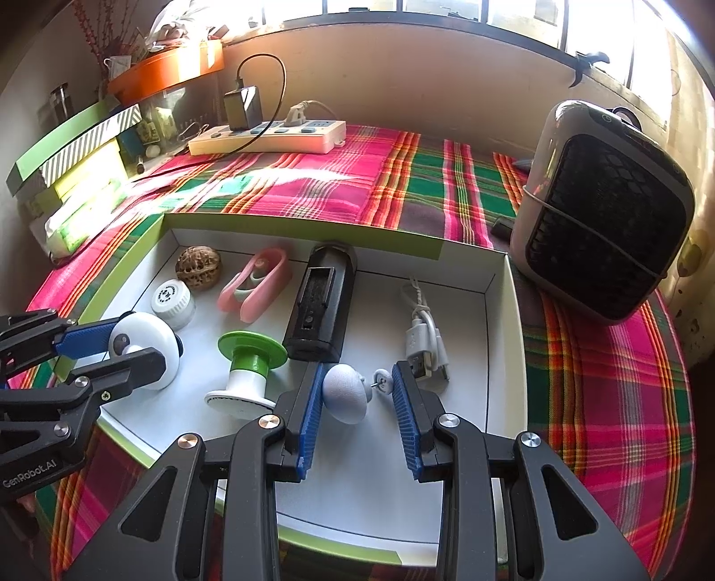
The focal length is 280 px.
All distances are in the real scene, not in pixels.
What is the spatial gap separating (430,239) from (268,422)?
117 mm

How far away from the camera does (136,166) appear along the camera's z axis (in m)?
0.35

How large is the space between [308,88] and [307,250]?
1.469ft

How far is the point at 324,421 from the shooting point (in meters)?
0.12

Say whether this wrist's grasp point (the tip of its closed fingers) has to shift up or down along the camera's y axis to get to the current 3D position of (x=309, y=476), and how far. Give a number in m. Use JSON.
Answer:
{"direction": "down", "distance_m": 0.040}

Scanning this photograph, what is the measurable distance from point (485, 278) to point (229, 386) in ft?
0.48

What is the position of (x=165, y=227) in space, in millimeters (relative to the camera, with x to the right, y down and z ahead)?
(-149, -57, 173)

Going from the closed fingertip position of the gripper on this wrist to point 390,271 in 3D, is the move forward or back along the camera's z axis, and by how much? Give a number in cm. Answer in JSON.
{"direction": "forward", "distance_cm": 3.4}

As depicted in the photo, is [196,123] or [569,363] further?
[196,123]

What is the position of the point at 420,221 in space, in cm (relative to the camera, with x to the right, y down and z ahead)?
(5.1, -6.3, 20.8)

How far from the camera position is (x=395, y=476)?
0.330ft

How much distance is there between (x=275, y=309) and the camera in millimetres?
155

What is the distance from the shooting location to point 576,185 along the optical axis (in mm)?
105

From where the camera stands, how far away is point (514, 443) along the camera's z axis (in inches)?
2.58

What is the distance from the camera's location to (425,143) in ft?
1.11

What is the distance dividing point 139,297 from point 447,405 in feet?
0.71

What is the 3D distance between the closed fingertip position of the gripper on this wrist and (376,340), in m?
0.02

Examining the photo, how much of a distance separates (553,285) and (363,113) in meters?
0.44

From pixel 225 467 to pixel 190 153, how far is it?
1.633ft

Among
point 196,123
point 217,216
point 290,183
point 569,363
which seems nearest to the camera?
point 569,363

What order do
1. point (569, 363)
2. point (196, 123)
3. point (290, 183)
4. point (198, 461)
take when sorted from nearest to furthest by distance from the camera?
point (198, 461), point (569, 363), point (290, 183), point (196, 123)

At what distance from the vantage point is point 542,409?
0.12m

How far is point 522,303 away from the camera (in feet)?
0.52

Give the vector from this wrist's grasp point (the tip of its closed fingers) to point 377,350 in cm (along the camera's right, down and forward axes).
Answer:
(1.0, -1.1, 1.0)

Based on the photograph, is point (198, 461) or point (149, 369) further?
point (149, 369)

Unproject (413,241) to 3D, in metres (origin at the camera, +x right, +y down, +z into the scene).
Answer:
(0.032, -0.032, 0.145)
